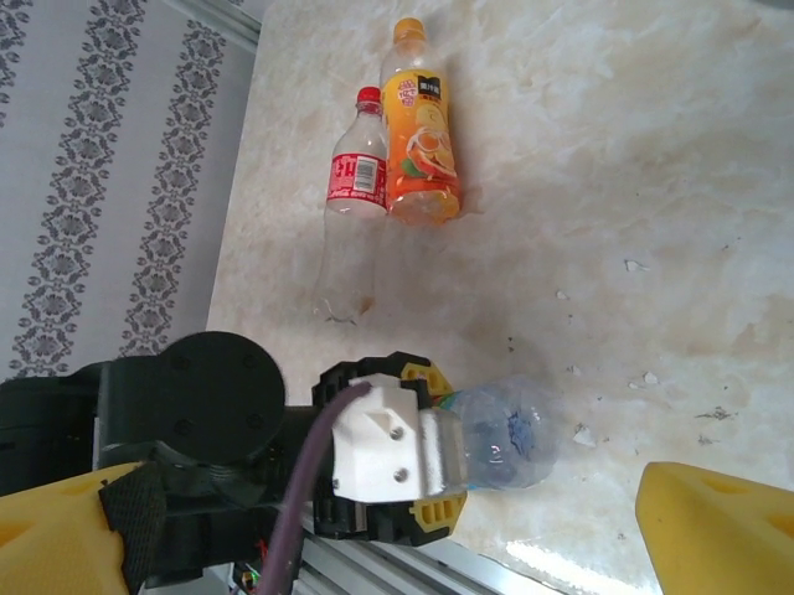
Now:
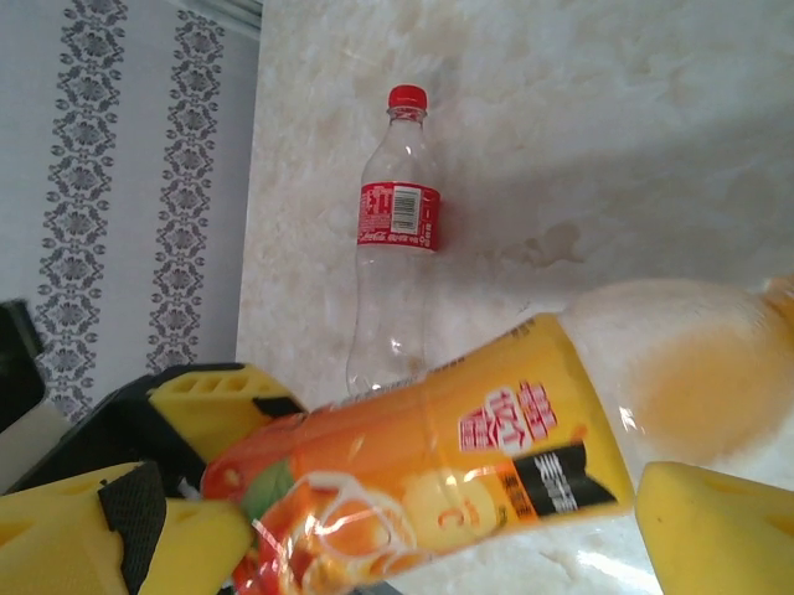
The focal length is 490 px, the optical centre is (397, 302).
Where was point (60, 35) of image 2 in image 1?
[85, 27]
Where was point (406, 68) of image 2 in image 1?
[373, 78]
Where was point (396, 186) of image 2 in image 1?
[359, 156]
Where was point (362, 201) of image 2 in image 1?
[333, 169]
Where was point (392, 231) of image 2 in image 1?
[354, 189]
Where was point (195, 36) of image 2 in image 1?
[200, 43]
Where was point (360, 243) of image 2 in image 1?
[328, 200]
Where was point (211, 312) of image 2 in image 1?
[188, 281]
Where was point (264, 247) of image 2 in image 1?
[244, 223]
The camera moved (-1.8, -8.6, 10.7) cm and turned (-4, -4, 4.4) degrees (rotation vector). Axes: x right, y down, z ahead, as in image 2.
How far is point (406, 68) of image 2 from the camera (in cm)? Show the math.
Match in image 1: (373, 78)
Lens distortion: small
Corrected for the turn = (373, 78) rotated by (4, 4, -4.4) degrees = (388, 37)
Parallax in y = 37 - 68 = -31 px
Pixels from centre = 37 - 302 = -265 px
Depth = (focal length * move down - pixels from centre * move ahead) / parallax = (490 * (-8.6) - (-265) * 10.7) / (-31) = (-4214 - (-2835.5)) / (-31) = -1378.5 / (-31) = 44.5 cm
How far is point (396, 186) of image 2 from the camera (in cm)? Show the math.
Match in image 1: (359, 156)
Lens distortion: small
Corrected for the turn = (359, 156) rotated by (4, 4, -4.4) degrees = (380, 121)
Parallax in y = 121 - 186 = -65 px
Pixels from centre = 121 - 302 = -181 px
Depth = (focal length * move down - pixels from centre * move ahead) / parallax = (490 * (-8.6) - (-181) * 10.7) / (-65) = (-4214 - (-1936.7)) / (-65) = -2277.3 / (-65) = 35.0 cm
